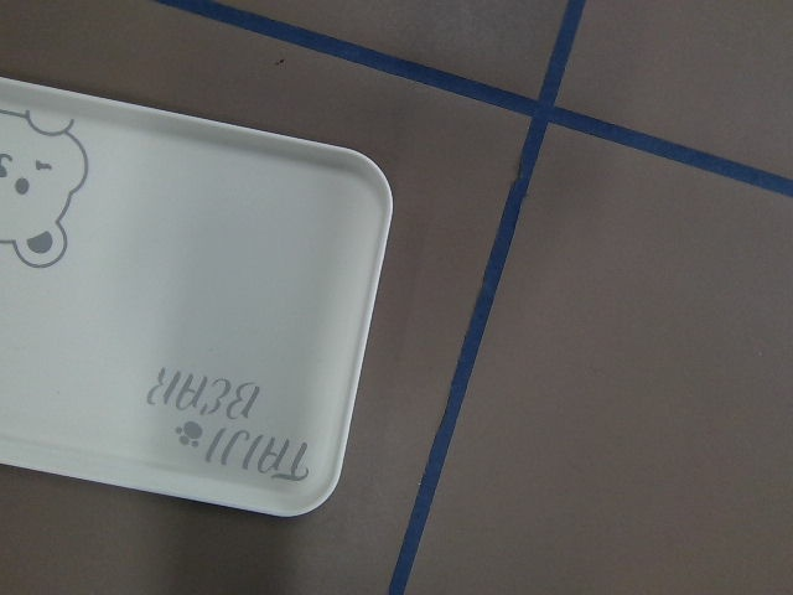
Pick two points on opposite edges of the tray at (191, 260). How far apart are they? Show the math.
Actual size ≈ 22.5 cm
Edge pixels: (129, 486), (201, 120)
Apparent size = sqrt((201 - 129)^2 + (486 - 120)^2) = 373 px
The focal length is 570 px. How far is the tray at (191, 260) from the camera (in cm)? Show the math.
Depth = focal length * actual size / apparent size = 570 * 22.5 / 373 = 34.4 cm
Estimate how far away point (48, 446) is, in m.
0.350
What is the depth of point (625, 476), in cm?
36.4
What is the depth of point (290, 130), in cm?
34.3
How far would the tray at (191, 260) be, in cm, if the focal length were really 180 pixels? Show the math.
Depth = focal length * actual size / apparent size = 180 * 22.5 / 373 = 10.9 cm
